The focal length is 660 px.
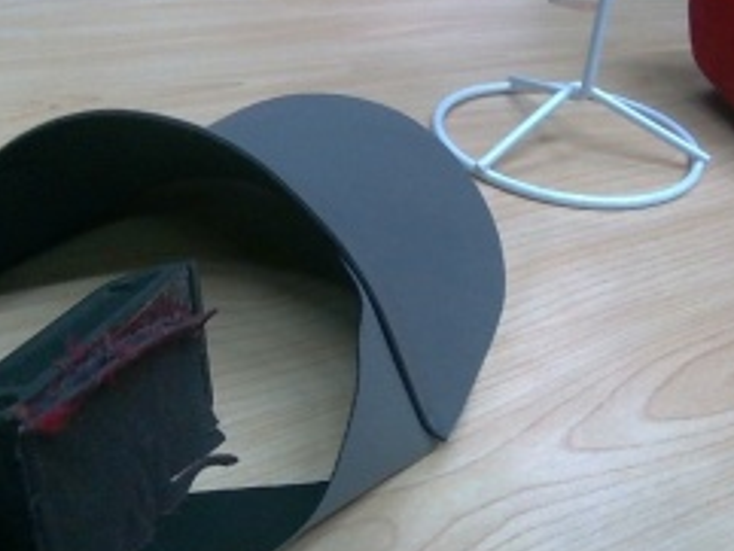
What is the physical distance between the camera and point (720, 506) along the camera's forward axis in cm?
16.1

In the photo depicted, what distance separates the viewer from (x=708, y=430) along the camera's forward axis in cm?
18.1

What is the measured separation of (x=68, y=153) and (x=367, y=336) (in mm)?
100

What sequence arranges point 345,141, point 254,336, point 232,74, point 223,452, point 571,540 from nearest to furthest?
point 571,540 < point 223,452 < point 254,336 < point 345,141 < point 232,74

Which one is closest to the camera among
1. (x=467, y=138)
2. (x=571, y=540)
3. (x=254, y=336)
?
(x=571, y=540)

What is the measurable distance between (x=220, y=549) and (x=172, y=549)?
0.011m

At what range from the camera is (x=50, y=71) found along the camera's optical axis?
378 mm

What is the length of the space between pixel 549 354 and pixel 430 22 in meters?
0.347

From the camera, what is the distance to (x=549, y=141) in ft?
1.083

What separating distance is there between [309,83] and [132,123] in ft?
0.736

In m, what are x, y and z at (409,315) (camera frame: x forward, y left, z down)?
(0.185, -0.012, 0.011)

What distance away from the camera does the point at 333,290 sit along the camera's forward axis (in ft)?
0.753

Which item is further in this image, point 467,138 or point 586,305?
point 467,138

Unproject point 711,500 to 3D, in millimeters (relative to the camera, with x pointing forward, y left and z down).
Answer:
(163, -90, 59)

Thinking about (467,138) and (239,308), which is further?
(467,138)

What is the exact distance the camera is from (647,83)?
40.4cm

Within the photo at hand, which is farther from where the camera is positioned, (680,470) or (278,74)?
(278,74)

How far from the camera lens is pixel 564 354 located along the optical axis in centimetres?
20.6

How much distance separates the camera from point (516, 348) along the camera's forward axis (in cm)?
20.9

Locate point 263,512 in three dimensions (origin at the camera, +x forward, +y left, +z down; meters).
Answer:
(0.160, 0.024, 0.056)

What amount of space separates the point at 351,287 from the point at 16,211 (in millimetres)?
103

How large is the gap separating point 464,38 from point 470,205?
0.253 meters

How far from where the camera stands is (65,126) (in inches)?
6.76
